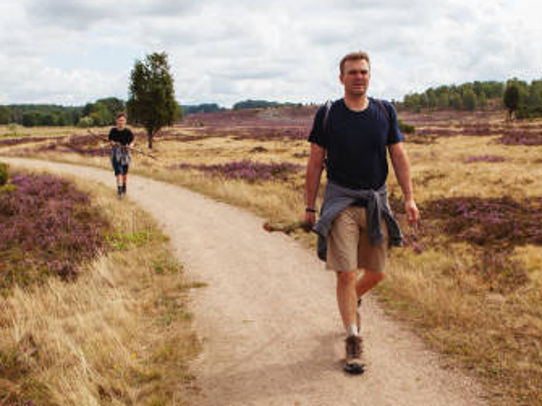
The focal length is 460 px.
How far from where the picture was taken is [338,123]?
4880 millimetres

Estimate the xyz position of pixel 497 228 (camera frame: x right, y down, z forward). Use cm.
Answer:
(592, 67, 1156)

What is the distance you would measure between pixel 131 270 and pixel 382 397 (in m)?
5.91

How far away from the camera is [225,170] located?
87.7ft

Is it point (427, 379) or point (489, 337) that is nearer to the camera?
point (427, 379)

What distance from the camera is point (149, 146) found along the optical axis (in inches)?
2078

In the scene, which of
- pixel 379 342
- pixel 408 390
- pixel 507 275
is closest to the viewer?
pixel 408 390

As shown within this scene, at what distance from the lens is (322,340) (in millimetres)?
5954

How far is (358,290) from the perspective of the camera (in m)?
5.62

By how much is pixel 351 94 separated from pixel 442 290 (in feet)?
13.4

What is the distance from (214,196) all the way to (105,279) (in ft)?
32.4

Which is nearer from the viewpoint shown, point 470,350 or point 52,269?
point 470,350

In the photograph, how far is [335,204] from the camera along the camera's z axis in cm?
501

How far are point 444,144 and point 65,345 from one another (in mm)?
38962

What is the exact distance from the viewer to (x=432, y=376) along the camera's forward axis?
5017mm

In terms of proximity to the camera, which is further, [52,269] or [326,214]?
[52,269]

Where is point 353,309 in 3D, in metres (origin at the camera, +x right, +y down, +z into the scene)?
(0.96, 1.23, 5.25)

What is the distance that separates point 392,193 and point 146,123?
126 feet

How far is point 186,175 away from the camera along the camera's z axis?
24.2 meters

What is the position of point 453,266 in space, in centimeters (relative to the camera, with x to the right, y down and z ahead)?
(370, 127, 902)

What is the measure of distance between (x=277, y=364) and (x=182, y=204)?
38.6ft

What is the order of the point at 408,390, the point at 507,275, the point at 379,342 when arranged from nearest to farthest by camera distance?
the point at 408,390, the point at 379,342, the point at 507,275

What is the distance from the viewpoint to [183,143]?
64.4 meters
